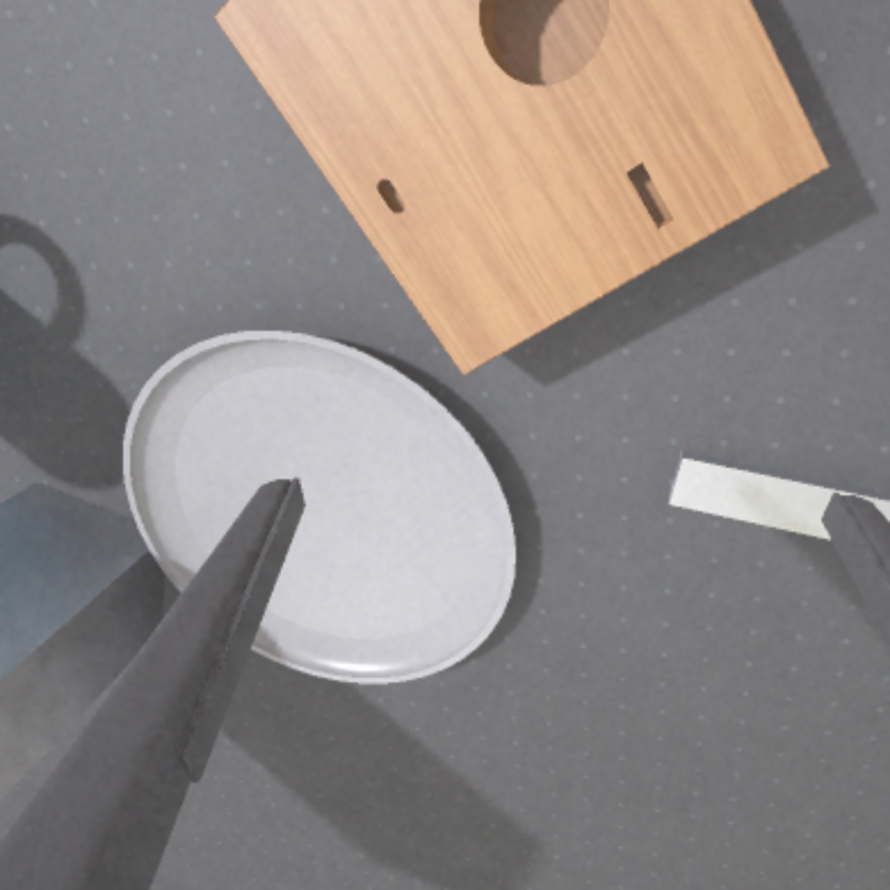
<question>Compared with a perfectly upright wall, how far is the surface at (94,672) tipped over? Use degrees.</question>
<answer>0</answer>
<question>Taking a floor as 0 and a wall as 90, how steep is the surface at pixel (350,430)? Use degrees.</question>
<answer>0</answer>
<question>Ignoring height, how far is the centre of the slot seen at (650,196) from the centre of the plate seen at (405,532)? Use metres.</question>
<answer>0.19</answer>
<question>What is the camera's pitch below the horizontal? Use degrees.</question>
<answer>56</answer>
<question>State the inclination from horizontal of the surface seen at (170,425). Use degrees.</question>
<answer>20</answer>
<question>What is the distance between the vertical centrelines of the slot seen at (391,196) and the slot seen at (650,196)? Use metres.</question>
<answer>0.07</answer>
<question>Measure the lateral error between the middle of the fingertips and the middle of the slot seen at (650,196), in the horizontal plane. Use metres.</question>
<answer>0.04</answer>
